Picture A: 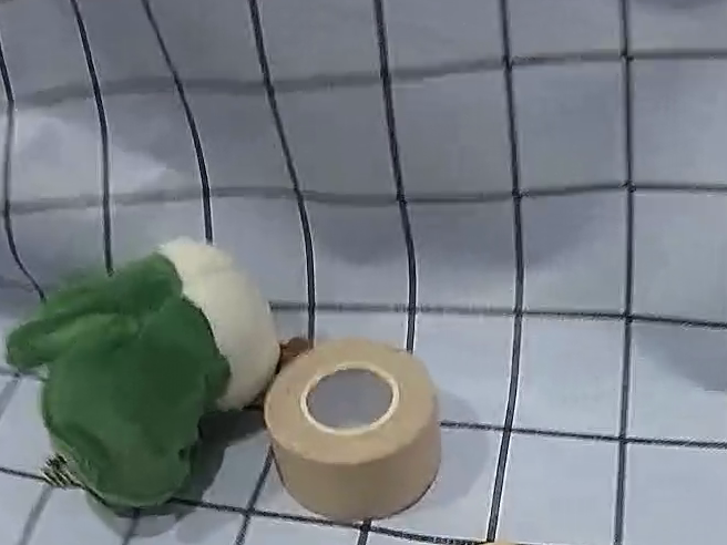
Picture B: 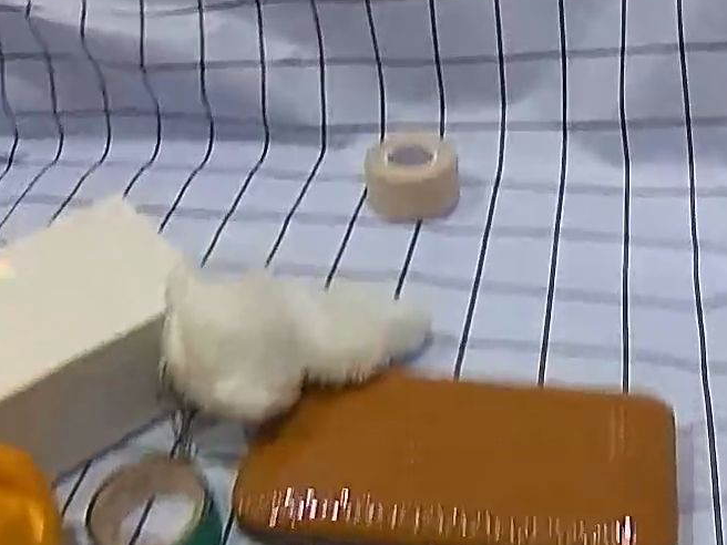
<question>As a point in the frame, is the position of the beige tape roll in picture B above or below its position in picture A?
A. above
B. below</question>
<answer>A. above</answer>
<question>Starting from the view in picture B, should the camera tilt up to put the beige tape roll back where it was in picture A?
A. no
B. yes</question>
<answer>B. yes</answer>
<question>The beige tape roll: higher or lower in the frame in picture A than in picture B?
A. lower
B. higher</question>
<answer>A. lower</answer>
